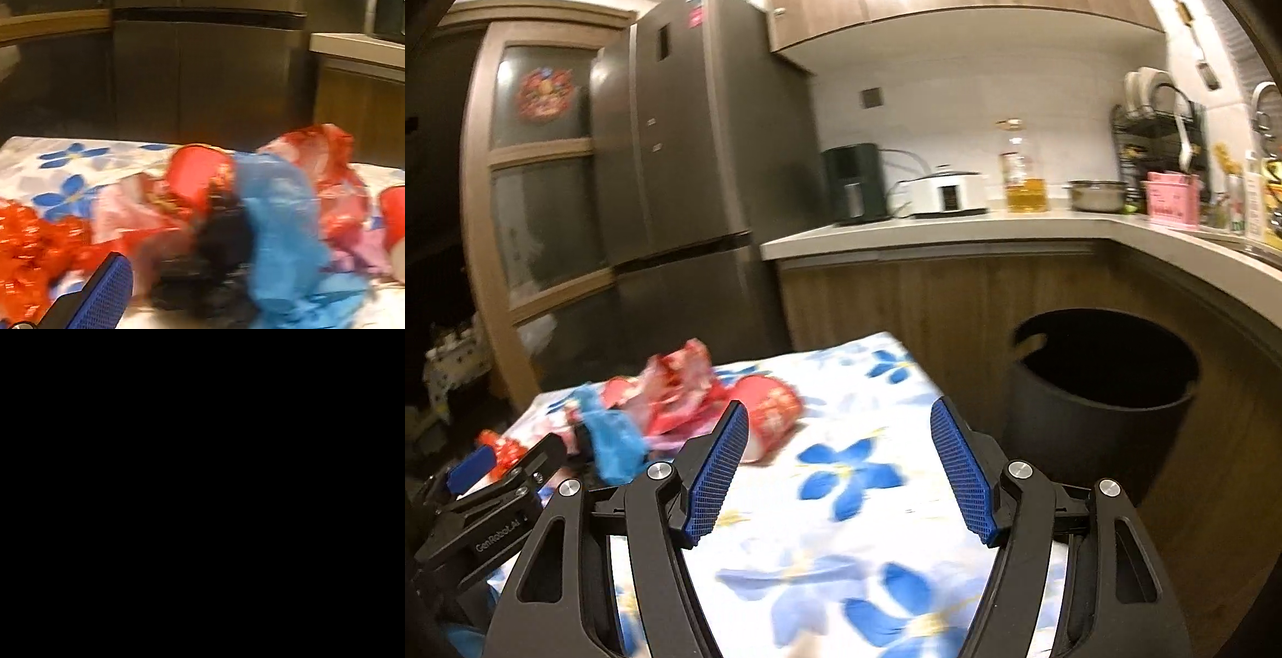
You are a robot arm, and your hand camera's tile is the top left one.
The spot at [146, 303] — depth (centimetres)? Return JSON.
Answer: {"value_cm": 24.6}
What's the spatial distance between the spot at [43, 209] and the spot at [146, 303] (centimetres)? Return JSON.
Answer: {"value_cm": 17.4}
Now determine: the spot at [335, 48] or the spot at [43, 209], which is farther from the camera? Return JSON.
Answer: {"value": "spot at [335, 48]"}
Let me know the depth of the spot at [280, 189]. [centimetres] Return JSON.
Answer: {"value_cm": 19.6}
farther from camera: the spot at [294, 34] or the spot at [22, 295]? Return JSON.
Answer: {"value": "spot at [294, 34]"}
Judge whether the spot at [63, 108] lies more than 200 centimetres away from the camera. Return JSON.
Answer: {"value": false}
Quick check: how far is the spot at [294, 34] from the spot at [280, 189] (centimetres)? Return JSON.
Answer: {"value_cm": 71.4}
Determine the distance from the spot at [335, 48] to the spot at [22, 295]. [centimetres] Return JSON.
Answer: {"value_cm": 87.7}
